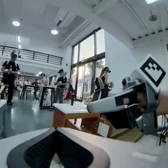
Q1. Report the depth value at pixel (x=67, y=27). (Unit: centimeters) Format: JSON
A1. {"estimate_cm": 585.8}

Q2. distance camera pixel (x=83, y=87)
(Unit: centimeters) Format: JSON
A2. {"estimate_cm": 533.1}

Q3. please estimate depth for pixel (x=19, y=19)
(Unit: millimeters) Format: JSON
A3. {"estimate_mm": 4047}

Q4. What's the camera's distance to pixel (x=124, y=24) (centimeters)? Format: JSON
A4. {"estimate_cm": 226.8}

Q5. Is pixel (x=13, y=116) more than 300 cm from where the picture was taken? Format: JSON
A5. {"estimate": false}

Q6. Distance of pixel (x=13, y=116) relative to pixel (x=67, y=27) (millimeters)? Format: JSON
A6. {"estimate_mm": 6823}

